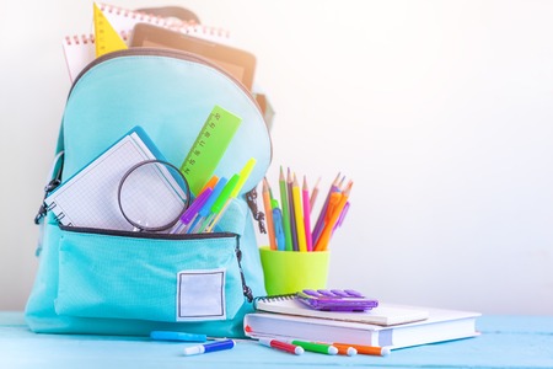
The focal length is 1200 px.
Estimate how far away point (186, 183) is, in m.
1.27
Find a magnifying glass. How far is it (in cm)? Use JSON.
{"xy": [152, 196], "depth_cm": 127.5}
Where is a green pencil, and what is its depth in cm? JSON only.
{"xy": [285, 212], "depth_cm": 142.5}
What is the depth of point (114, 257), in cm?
124.5
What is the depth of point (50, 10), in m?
1.60
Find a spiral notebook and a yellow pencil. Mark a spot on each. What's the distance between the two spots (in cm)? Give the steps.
Spiral notebook: at (355, 316), depth ≈ 124.1 cm
Yellow pencil: at (299, 217), depth ≈ 142.6 cm
Offset in the image plane ≈ 11.2 cm
Depth offset = 142.6 − 124.1 = 18.5 cm
Total distance = √(offset in the image plane² + depth offset²) = √(11.2² + 18.5²) = 21.6 cm
